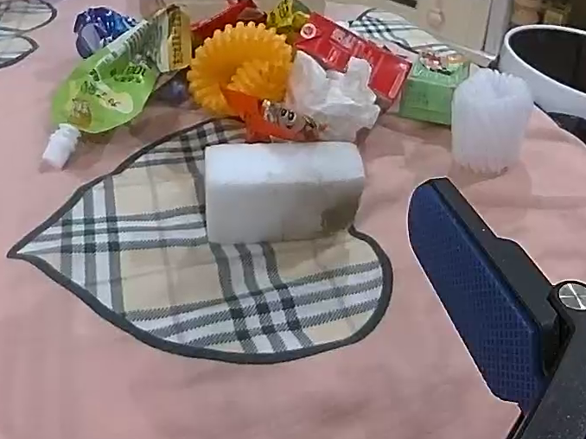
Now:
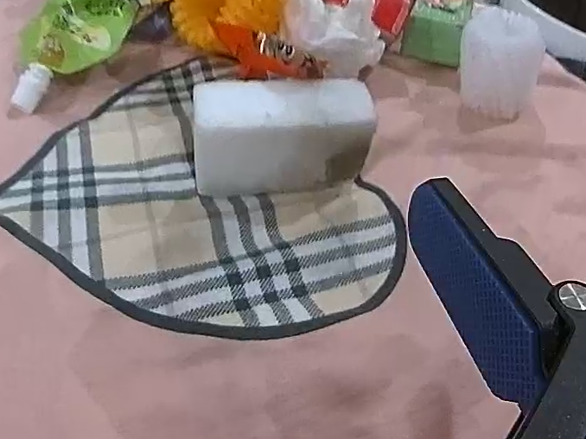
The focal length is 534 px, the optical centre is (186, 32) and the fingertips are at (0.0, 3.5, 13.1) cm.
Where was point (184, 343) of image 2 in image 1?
[191, 366]
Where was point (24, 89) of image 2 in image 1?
[54, 147]
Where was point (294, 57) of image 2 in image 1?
[295, 122]
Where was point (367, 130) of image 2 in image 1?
[357, 188]
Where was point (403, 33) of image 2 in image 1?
[400, 96]
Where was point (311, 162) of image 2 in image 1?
[308, 214]
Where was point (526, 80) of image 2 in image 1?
[514, 138]
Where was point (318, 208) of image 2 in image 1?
[315, 255]
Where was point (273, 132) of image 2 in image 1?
[274, 189]
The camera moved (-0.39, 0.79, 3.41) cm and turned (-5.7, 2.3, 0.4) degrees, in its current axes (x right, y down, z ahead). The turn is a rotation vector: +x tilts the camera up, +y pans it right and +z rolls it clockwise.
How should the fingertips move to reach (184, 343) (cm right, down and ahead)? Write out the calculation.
Match in image 1: (191, 366)
Lens distortion: too large to triangulate
Estimated depth: about 16.0 cm
Right of the camera: about -0.1 cm
Down from the camera: about 10.6 cm
Offset = (right, down, depth) - fingertips = (-0.1, 10.6, 16.0) - (0.0, 3.5, 13.1) = (-0.1, 7.1, 2.9) cm
Is that point where the fingertips would close? no
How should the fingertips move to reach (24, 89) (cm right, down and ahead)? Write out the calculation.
Match in image 1: (54, 147)
Lens distortion: too large to triangulate
Estimated depth: about 27.9 cm
Right of the camera: about -8.8 cm
Down from the camera: about 3.1 cm
Offset = (right, down, depth) - fingertips = (-8.8, 3.1, 27.9) - (0.0, 3.5, 13.1) = (-8.8, -0.4, 14.8) cm
Is that point where the fingertips would close? no
